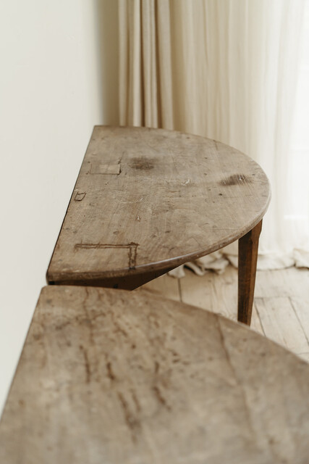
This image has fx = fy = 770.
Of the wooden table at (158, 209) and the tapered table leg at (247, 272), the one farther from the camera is the tapered table leg.
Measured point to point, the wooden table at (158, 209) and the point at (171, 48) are 1.08 metres apart.
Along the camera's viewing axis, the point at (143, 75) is 2.76 metres out.
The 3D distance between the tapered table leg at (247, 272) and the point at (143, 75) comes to 0.89 metres.
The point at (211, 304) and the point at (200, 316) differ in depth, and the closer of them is the point at (200, 316).
